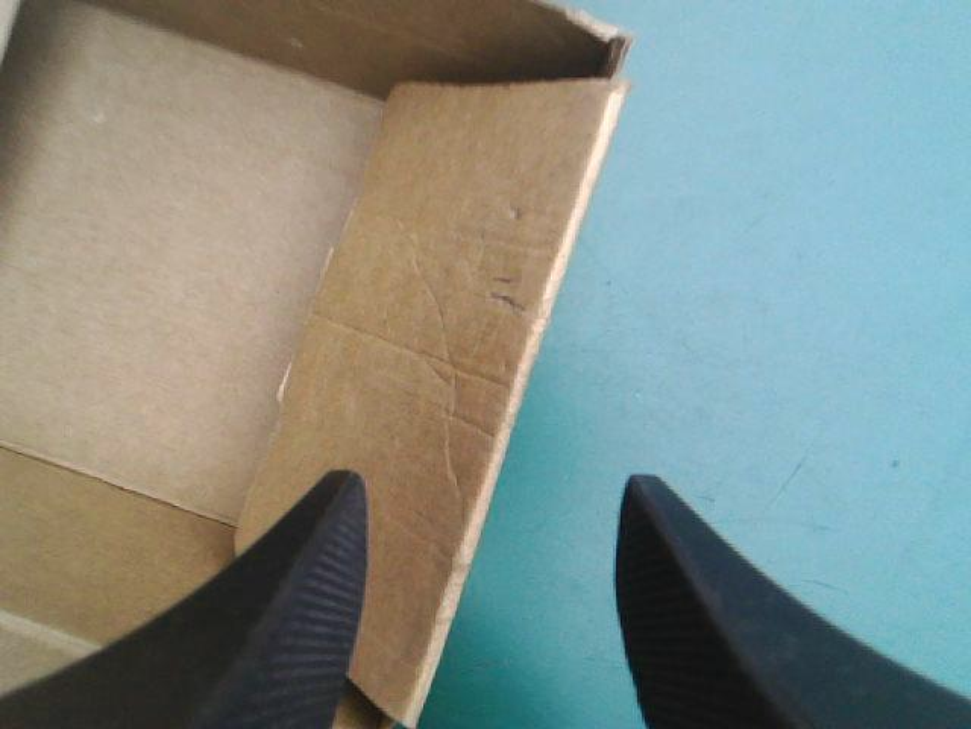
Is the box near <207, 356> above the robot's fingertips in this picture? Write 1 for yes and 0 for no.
1

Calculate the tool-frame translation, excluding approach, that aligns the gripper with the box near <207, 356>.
left: 11.1 centimetres / down: 4.1 centimetres

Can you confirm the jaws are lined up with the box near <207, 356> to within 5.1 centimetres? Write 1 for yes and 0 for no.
0

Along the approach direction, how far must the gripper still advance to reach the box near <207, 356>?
17.0 centimetres

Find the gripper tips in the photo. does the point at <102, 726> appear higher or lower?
lower

